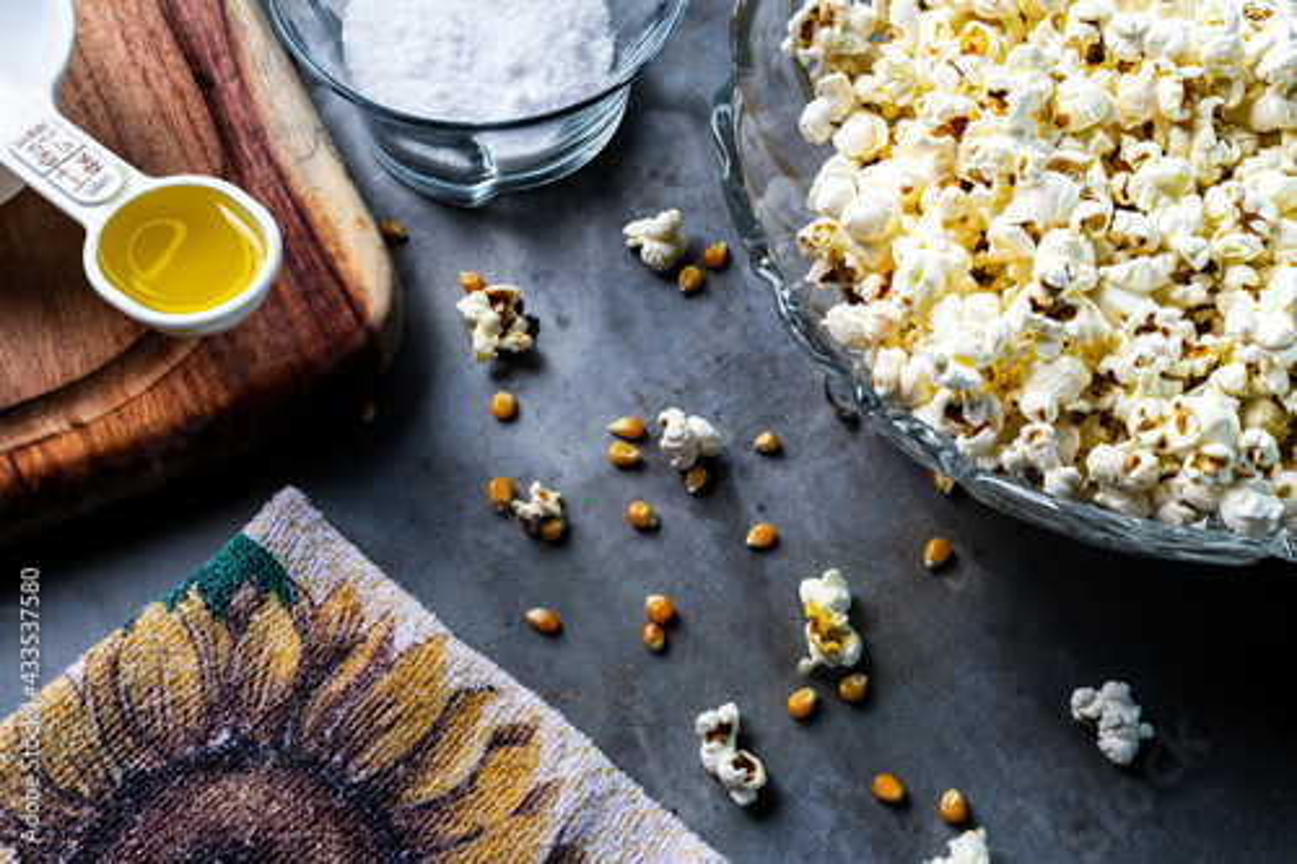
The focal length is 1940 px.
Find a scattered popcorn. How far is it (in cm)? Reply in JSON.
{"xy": [828, 624], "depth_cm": 50.8}
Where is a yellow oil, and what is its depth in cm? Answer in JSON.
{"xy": [180, 250], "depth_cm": 49.8}
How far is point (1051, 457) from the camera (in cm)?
43.9
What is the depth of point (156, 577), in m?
0.518
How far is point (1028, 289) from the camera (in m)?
0.438
